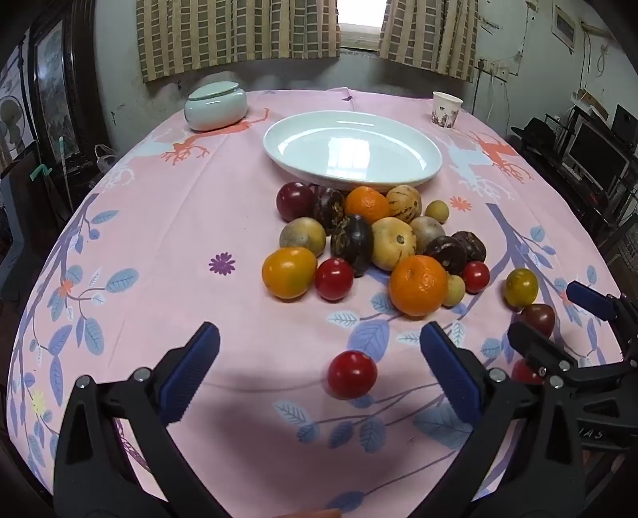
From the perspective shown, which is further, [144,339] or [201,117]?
[201,117]

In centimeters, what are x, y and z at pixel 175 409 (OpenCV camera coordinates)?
(-5.0, 5.5, 6.1)

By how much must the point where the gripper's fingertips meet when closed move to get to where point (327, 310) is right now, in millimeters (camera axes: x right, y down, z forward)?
(7, 9, 55)

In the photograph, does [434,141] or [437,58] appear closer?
[434,141]

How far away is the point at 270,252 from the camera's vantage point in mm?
222

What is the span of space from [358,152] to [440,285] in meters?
0.253

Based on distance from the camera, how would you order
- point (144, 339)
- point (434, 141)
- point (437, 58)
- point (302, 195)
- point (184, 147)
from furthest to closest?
1. point (437, 58)
2. point (434, 141)
3. point (184, 147)
4. point (302, 195)
5. point (144, 339)

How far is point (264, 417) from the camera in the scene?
0.423 ft

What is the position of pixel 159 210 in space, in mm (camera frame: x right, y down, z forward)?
(-196, -53, 252)

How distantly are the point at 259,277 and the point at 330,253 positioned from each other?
0.208 feet

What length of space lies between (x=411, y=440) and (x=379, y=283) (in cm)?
12.9

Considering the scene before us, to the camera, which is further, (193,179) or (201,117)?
(201,117)

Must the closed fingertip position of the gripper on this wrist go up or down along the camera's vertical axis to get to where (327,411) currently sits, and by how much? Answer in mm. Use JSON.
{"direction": "down", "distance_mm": 68}

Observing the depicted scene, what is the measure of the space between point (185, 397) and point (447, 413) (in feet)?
0.533

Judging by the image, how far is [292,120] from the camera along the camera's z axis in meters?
0.367

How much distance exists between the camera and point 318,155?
32.8 centimetres

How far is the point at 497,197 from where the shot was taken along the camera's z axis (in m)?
0.298

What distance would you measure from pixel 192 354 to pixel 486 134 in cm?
71.6

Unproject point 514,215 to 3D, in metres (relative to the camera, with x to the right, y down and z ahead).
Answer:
(0.291, -0.055, 0.275)

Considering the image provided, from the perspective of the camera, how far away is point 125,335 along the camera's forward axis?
152 millimetres

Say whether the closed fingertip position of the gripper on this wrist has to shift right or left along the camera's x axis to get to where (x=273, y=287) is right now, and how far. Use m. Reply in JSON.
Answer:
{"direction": "left", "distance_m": 0.033}

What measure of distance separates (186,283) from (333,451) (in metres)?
0.176

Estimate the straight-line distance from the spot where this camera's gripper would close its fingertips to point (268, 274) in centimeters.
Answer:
6.0

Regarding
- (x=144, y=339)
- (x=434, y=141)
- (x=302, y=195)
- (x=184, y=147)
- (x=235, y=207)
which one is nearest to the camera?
(x=144, y=339)

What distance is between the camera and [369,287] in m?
0.200

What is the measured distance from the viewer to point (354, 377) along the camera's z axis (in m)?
0.131

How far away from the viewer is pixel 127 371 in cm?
13.2
